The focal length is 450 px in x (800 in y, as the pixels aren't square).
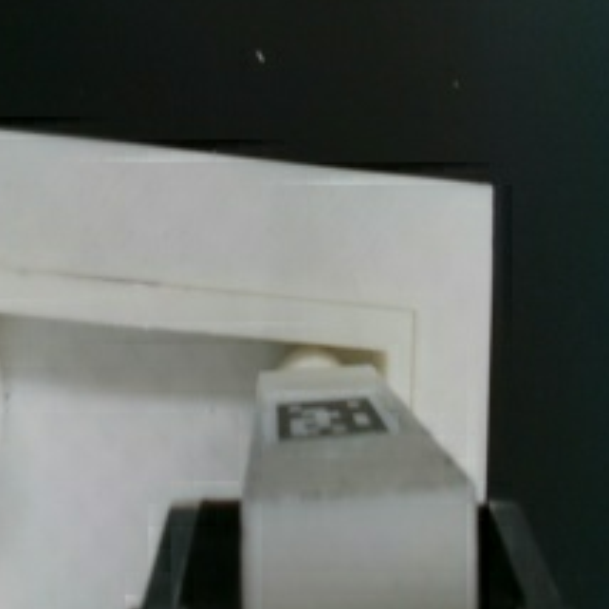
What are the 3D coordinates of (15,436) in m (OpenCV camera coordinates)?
(-0.092, 0.024, 0.145)

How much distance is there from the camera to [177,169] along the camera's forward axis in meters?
0.12

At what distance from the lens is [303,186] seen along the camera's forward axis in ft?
0.39

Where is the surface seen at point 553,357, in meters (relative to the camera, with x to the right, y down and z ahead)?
(0.084, 0.010, 0.151)

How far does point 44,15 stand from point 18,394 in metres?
0.07

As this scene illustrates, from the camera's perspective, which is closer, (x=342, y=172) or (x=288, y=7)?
(x=342, y=172)

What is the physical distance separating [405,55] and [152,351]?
9.9cm

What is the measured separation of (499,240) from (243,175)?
0.286 ft

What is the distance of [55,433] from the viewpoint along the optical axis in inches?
5.73

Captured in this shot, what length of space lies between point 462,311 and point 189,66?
95mm

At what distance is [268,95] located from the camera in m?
0.15

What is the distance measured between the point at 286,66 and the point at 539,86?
0.276 ft

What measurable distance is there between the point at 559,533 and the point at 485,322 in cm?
6.4

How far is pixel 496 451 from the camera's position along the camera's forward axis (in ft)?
0.50

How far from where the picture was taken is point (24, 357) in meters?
0.14

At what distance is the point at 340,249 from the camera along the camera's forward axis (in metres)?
0.12

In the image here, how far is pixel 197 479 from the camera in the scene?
14.7 centimetres

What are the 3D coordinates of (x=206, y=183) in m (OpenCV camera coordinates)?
(-0.026, -0.018, 0.118)

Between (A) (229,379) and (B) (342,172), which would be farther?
(A) (229,379)

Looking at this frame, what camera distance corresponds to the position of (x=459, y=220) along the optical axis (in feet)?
0.40

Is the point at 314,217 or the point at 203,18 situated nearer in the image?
the point at 314,217
